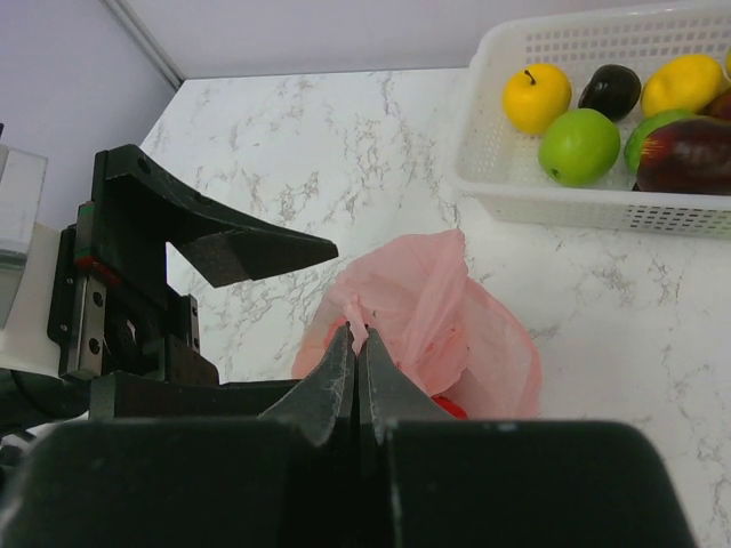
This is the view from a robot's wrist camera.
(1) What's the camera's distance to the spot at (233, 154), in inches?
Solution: Estimated at 30.2in.
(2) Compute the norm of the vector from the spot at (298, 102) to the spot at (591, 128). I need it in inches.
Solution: approx 19.6in
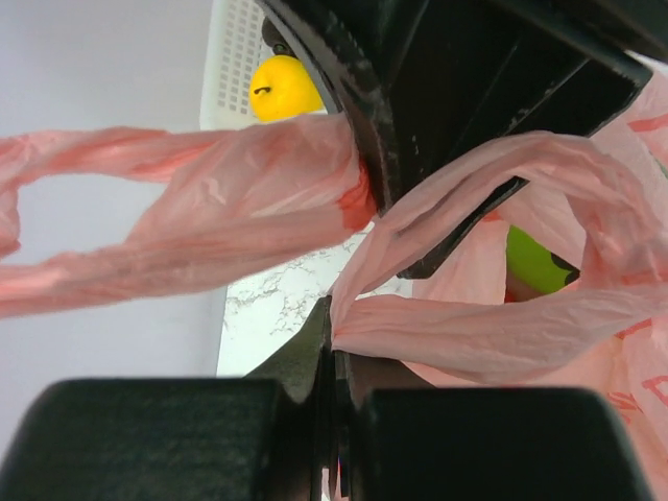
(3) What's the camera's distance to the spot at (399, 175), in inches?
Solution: Estimated at 3.6in.
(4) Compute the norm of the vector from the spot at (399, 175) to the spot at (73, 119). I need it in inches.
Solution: approx 18.2in
